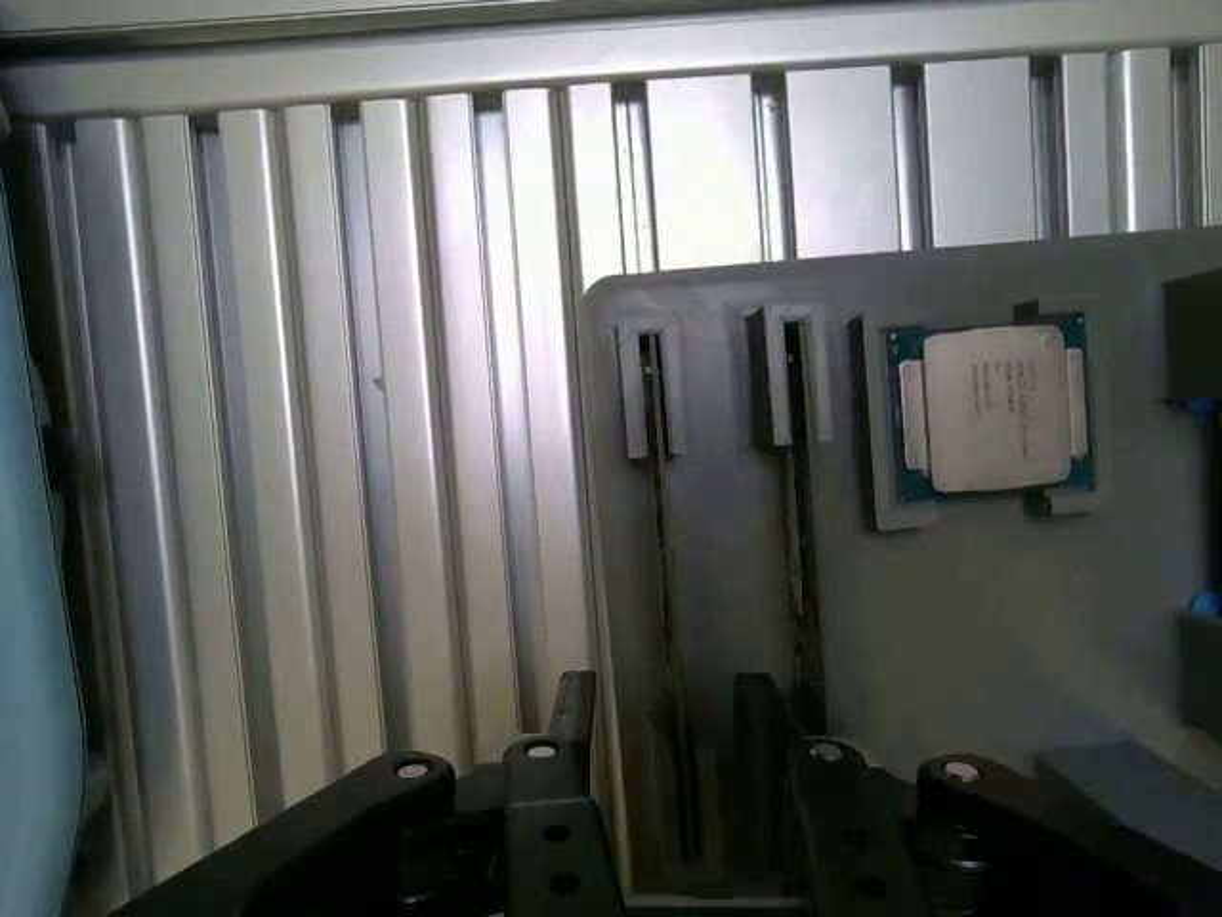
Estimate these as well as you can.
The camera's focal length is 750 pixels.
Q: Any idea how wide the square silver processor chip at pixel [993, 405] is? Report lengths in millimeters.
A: Approx. 38 millimeters
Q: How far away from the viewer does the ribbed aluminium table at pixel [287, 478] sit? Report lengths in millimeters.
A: Approx. 220 millimeters
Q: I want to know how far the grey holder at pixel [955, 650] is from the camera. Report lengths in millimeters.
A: Approx. 212 millimeters
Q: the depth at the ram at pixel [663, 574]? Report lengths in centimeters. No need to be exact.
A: Approx. 21 centimeters
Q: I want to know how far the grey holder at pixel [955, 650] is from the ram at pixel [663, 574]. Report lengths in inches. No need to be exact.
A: Approx. 3 inches
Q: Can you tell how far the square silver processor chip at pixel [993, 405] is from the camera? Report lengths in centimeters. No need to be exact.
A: Approx. 20 centimeters
